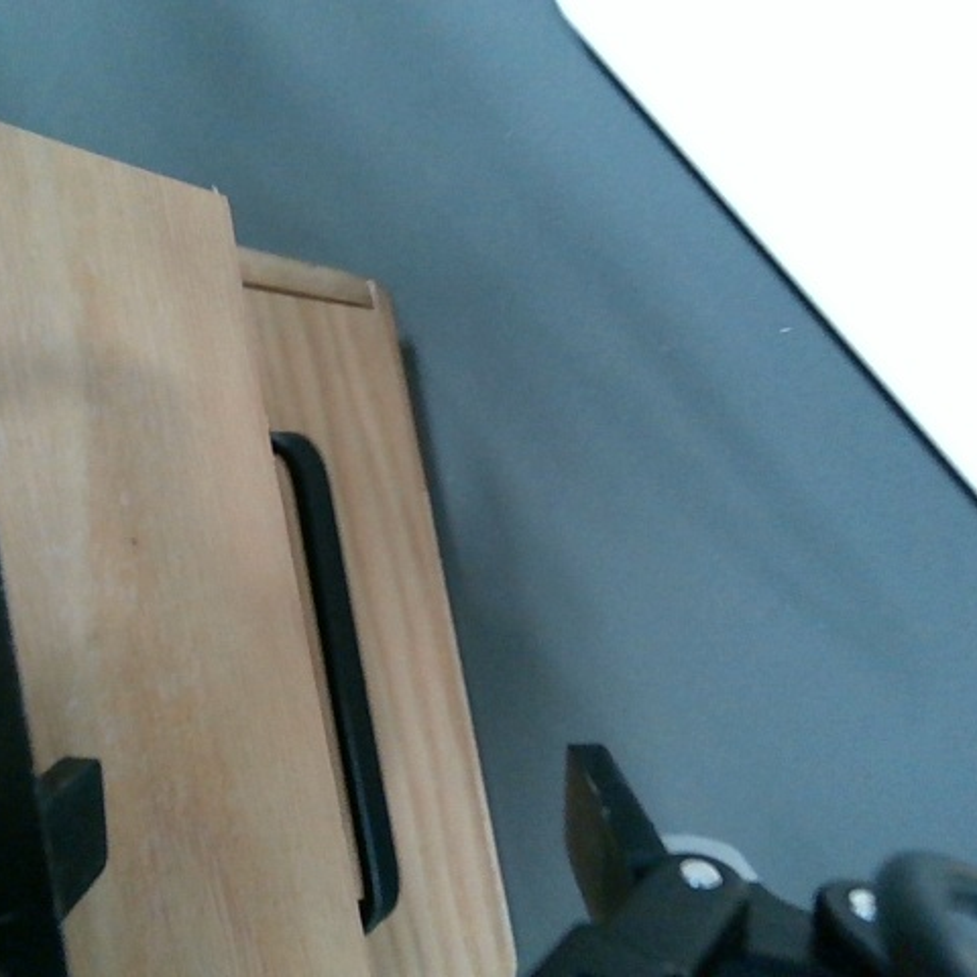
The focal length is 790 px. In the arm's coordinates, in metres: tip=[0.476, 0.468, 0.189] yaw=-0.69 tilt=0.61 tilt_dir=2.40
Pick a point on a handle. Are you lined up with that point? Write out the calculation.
Handle: at (373, 833)
Going straight down, the gripper lands at: (644, 573)
Gap right in the picture: about -0.048 m
Gap up in the picture: about -0.068 m
Picture right, in the arm's axes = (cos(yaw), sin(yaw)) = (cos(-0.69), sin(-0.69)) = (0.771, -0.637)
Picture up, in the arm's axes = (-sin(yaw), cos(yaw)) = (0.637, 0.771)
Move = gap right * picture right + gap up * picture up = -0.048 * (0.771, -0.637) + (-0.068) * (0.637, 0.771) = (-0.080, -0.022) m
Goal = tip + move = (0.476, 0.468) + (-0.080, -0.022) = (0.396, 0.446) m
Distance to move = sqrt((-0.080)^2 + (-0.022)^2) = 0.083 m
Lined up (within 0.02 m)? 0.083 >= 0.02, so no
